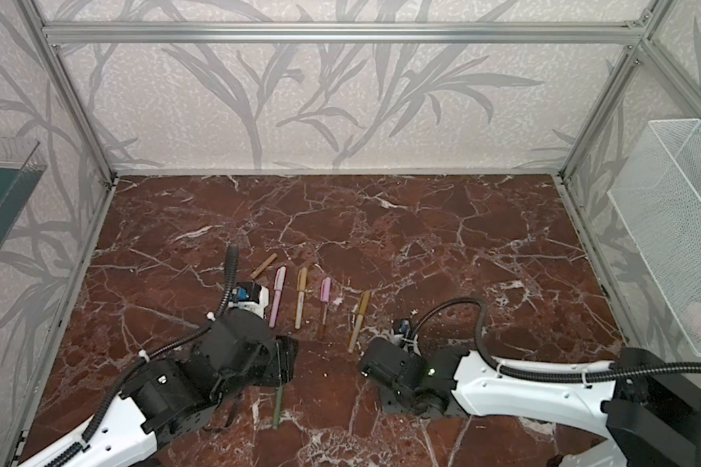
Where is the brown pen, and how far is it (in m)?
(270, 259), 1.068 m
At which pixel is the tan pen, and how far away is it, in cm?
(303, 273), 103.8 cm
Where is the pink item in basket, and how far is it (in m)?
(699, 318), 0.748 m
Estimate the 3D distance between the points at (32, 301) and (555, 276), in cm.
109.3
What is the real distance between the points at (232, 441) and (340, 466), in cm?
18.8
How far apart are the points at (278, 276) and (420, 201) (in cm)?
40.3
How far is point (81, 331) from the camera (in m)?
0.964
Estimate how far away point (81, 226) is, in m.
1.166
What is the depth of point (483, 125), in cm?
118.5
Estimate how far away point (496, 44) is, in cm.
101.9
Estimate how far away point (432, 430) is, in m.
0.841
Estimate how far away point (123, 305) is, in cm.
100.0
